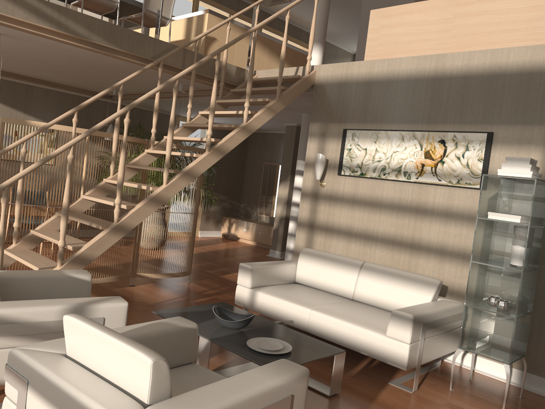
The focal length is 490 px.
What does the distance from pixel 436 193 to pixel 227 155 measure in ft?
22.1

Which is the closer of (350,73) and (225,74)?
(350,73)

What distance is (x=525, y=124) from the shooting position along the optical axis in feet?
12.9

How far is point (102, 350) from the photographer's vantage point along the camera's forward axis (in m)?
1.81

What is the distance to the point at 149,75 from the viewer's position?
611 cm

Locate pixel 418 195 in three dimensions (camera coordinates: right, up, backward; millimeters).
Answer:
(1353, 80, -4540)

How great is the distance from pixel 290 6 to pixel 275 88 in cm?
84

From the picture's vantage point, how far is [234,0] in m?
10.2

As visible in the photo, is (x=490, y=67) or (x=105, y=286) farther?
(x=105, y=286)

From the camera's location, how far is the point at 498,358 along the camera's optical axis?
344 cm

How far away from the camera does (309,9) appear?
10.5 m

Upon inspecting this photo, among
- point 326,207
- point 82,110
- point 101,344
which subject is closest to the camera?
point 101,344

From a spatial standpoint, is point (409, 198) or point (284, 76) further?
point (284, 76)

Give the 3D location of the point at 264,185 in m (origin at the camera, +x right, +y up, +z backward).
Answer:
(-0.18, 0.40, -10.56)

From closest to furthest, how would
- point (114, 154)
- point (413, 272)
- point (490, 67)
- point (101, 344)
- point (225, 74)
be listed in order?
1. point (101, 344)
2. point (490, 67)
3. point (413, 272)
4. point (114, 154)
5. point (225, 74)

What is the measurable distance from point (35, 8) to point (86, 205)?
5.89 feet

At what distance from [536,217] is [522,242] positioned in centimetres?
21

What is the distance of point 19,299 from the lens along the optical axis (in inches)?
122

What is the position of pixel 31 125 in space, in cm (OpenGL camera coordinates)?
(-222, 73, -451)

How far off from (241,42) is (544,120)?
15.4 feet

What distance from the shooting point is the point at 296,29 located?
38.3 ft

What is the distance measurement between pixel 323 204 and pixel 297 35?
763 centimetres

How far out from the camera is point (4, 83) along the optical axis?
7.32 metres
